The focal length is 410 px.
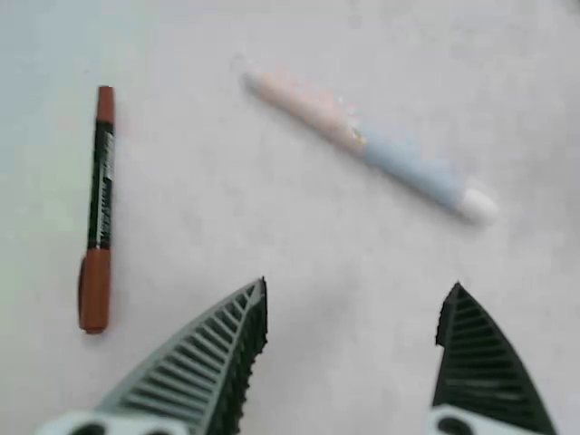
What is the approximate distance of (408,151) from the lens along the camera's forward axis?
18.3 centimetres

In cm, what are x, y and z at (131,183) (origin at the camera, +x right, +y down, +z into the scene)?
(-8.8, -2.0, 22.9)

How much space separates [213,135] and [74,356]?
0.445 feet

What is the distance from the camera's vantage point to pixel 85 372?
0.208m

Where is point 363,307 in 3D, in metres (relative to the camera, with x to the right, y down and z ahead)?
(0.032, 0.038, 0.176)

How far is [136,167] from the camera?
9.07 inches

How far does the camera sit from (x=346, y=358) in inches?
6.81

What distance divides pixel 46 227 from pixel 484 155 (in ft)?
0.770

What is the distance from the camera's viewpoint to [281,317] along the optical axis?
186mm

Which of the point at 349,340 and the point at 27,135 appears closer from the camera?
the point at 349,340

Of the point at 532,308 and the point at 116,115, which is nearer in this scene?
the point at 532,308

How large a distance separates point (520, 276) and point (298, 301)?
0.299 feet

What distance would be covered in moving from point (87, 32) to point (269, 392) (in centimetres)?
24.8

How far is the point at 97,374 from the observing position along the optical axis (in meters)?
0.206

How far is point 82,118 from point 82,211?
0.060m

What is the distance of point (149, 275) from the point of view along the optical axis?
0.211 meters

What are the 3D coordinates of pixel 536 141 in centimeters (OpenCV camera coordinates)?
(10.4, -3.3, 17.3)

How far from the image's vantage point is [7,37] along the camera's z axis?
289 millimetres

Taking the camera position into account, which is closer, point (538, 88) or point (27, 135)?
point (538, 88)

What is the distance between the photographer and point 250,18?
23.2 centimetres

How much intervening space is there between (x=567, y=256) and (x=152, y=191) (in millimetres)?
196
